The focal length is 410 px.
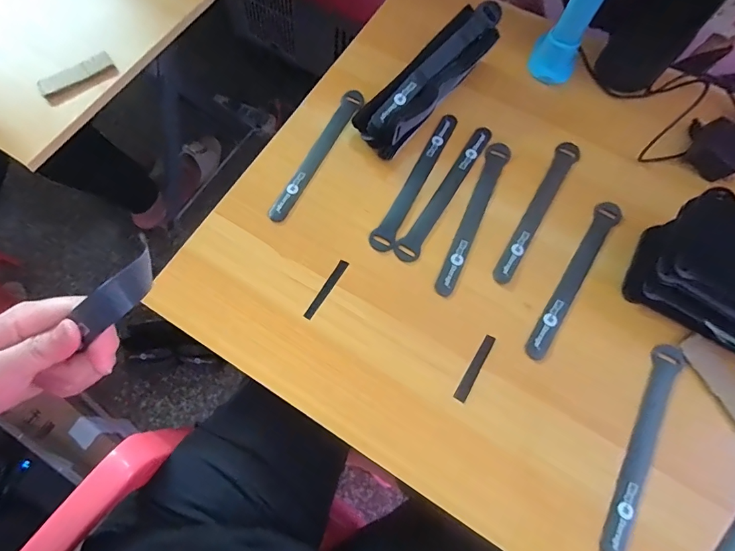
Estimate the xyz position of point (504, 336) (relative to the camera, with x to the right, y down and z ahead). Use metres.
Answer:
(0.132, 0.060, 0.425)

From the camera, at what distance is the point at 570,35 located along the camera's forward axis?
546 mm

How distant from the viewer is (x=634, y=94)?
585mm

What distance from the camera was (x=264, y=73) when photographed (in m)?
1.16

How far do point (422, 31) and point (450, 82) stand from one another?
6.19 inches

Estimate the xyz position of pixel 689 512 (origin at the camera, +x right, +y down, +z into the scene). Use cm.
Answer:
(27.8, 20.7, 39.5)

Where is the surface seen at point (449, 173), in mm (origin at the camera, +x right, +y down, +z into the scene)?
(93, -120, 496)

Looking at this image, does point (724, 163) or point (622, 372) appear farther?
point (724, 163)

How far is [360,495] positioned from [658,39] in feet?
2.78

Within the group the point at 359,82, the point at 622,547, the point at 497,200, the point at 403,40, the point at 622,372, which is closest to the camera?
the point at 622,547

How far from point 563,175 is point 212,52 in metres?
1.00

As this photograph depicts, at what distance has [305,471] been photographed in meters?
0.45

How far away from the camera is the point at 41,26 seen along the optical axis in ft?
1.85

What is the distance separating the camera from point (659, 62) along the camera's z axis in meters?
0.55

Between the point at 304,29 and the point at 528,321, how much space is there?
1057mm

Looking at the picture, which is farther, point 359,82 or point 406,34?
point 406,34

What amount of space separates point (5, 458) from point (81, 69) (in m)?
0.69

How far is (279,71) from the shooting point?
116.5 cm

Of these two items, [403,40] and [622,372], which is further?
[403,40]

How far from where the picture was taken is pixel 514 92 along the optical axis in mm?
603

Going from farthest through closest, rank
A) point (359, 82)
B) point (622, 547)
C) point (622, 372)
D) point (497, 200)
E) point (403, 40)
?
point (403, 40), point (359, 82), point (497, 200), point (622, 372), point (622, 547)

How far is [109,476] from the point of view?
14.11 inches

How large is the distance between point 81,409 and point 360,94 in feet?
2.38
